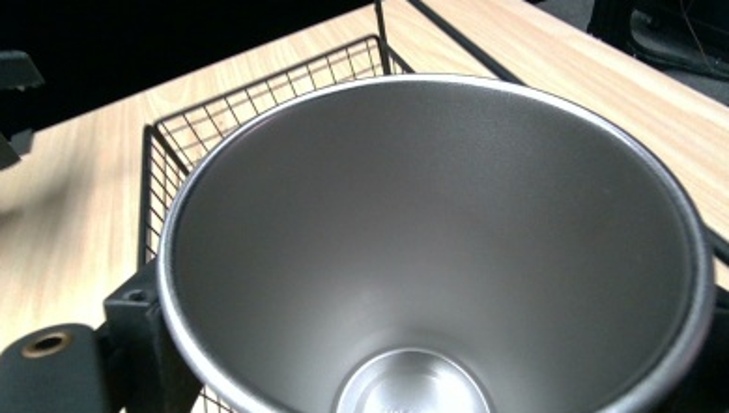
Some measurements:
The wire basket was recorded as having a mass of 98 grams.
How far apart, point to point, are the cup at (434,266) and the spot at pixel (387,339)?
About 3.6cm.

Camera-to-spot at pixel (387,339) range?
About 13.0cm.

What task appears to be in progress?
Moving a metallic container near a wire basket.

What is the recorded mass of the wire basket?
98 grams

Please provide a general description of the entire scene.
A grey metallic container with an open, round rim fills much of the view, and its interior is visible from above. Behind it is a black wire basket resting on a light wood-grain surface. Black gripper parts appear near the lower edges, and the background is dark.

Estimate the distance from the camera to the cup at (434,266).
About 10.9cm.

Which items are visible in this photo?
A grey metal container, a black wire basket, a light wood-grain surface and black gripper parts are visible.

